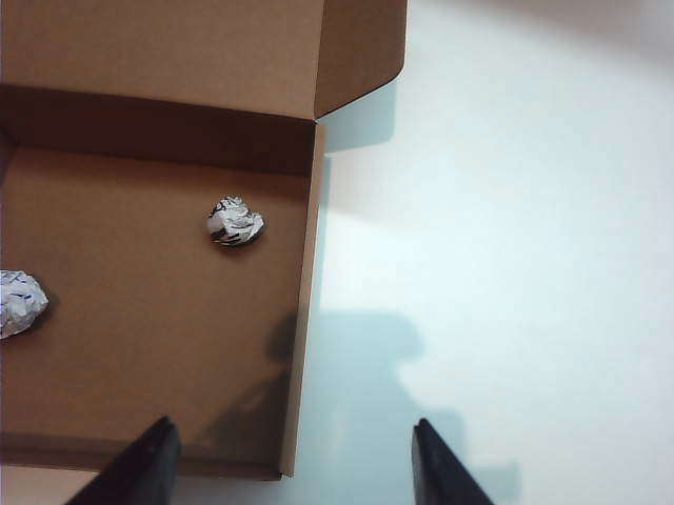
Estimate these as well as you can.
Using the gripper's own axes, the move from the fingertips to the paper box at (149, 109) is 10.6 centimetres to the left, 0.7 centimetres up and 21.2 centimetres forward.
I need to move sideways to line up with the whitish paper ball at (24, 302), and the move is 16.6 centimetres to the left.
The approach-axis offset between the TCP and the whitish paper ball at (24, 302) is 14.1 centimetres.
